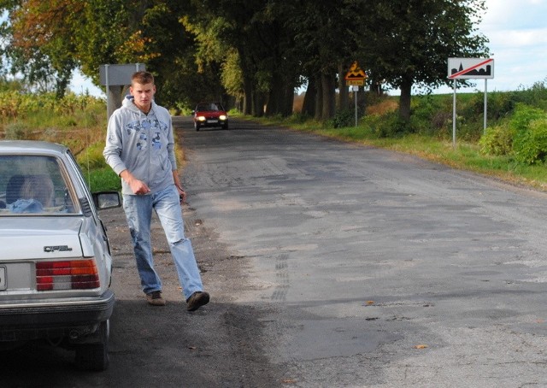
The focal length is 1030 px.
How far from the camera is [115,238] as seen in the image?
44.5 ft

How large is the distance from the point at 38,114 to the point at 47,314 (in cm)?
4842

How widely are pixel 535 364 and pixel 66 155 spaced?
3443 mm

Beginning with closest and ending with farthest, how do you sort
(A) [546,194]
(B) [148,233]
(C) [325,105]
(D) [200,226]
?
(B) [148,233], (D) [200,226], (A) [546,194], (C) [325,105]

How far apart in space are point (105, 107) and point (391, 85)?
15.5 m

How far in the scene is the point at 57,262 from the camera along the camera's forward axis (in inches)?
230

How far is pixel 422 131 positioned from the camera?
36719 millimetres

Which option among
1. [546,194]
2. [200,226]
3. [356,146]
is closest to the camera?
[200,226]

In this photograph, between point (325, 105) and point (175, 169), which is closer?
point (175, 169)

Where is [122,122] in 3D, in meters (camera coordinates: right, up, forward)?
(-1.24, 0.59, 8.53)

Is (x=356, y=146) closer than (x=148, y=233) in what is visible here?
No

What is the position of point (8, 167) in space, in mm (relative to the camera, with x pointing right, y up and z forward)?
(-1758, 173, 6875)

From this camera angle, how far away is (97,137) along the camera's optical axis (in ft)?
119

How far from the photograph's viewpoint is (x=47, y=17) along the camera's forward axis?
37969 millimetres

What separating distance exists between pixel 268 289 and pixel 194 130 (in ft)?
151

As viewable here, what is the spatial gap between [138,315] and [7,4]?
34.1m

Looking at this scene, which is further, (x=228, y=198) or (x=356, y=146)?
(x=356, y=146)

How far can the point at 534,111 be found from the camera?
2473cm

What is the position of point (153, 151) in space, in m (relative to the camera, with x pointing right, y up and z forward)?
(-0.99, 0.35, 8.57)

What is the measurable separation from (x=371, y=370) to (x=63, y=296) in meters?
1.94

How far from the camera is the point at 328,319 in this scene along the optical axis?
26.5ft

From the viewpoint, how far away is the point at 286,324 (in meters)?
7.92

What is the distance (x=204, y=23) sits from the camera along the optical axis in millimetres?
62031
